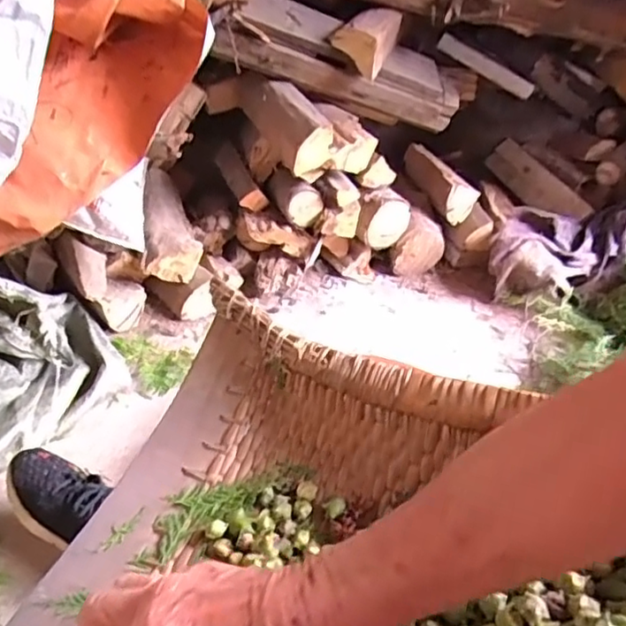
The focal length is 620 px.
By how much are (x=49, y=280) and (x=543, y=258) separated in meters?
0.891

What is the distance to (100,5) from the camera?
773mm

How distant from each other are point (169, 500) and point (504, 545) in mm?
252

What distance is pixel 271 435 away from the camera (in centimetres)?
47.0

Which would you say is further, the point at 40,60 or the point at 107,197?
the point at 107,197

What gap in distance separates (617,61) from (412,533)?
141.4cm

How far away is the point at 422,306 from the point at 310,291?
0.712 feet

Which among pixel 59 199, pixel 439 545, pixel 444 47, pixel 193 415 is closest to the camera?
pixel 439 545

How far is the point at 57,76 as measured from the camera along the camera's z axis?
867 mm

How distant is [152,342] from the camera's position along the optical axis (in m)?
1.034

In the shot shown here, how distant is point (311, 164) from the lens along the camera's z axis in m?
1.016

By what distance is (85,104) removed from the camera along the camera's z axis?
2.890ft

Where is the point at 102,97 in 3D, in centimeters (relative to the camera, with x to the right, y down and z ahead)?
(-30.5, -31.1, 88.8)

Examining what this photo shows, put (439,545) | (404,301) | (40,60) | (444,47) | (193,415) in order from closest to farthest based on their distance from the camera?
(439,545)
(193,415)
(40,60)
(404,301)
(444,47)

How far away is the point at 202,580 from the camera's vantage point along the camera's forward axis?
302 millimetres

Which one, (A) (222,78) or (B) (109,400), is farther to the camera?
(A) (222,78)

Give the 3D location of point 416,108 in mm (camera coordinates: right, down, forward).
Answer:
(201, -399, 1200)

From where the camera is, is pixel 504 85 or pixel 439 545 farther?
pixel 504 85

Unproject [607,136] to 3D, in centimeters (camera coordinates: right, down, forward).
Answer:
(66.8, -40.0, 139.4)

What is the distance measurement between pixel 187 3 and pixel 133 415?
58.0 cm

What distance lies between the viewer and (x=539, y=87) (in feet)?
4.625

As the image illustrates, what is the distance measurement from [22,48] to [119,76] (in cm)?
15.0

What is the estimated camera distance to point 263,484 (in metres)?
0.443
